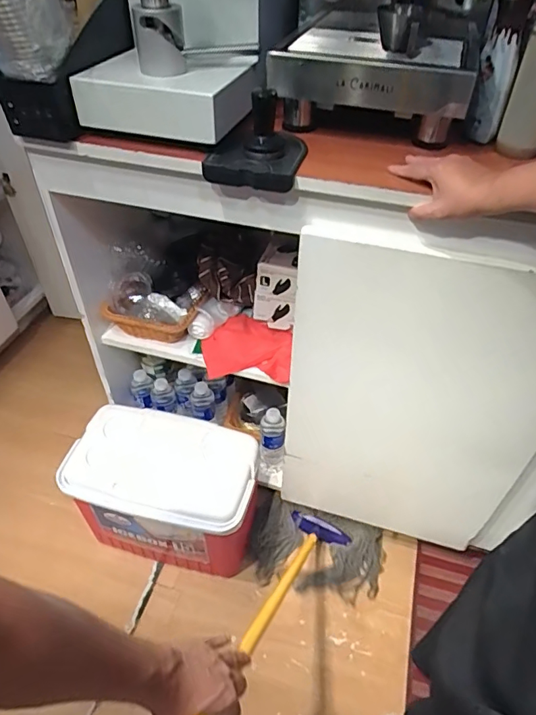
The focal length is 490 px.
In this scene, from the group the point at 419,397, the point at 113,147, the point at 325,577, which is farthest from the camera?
the point at 325,577

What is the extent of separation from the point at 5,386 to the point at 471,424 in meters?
1.390

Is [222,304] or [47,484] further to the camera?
[47,484]

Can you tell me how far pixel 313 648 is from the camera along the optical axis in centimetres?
105.8

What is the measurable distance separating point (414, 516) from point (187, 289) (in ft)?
2.344

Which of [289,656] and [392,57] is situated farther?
[289,656]

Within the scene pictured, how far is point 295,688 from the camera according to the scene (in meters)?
0.999

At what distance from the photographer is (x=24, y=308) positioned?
1.738 m

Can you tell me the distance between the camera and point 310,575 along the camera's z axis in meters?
1.163

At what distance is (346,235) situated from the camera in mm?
713

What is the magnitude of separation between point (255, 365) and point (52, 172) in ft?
1.596

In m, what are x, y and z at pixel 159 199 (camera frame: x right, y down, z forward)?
(-0.170, -0.246, 0.758)

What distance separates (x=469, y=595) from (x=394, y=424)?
34.9cm

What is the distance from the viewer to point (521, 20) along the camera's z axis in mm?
625

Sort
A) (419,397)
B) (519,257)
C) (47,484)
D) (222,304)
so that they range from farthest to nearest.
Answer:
(47,484) → (222,304) → (419,397) → (519,257)

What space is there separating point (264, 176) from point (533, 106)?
37.6 cm

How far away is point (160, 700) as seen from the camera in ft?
1.453

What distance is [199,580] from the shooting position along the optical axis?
116.2 centimetres

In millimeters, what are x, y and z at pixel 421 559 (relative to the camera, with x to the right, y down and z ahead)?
(375, 496, 1192)

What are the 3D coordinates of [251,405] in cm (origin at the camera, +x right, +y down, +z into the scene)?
(-4.4, 12.7, 127.1)

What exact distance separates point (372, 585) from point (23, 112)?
1.163 meters

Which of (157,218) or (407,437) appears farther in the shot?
(157,218)

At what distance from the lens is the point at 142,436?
3.450 ft
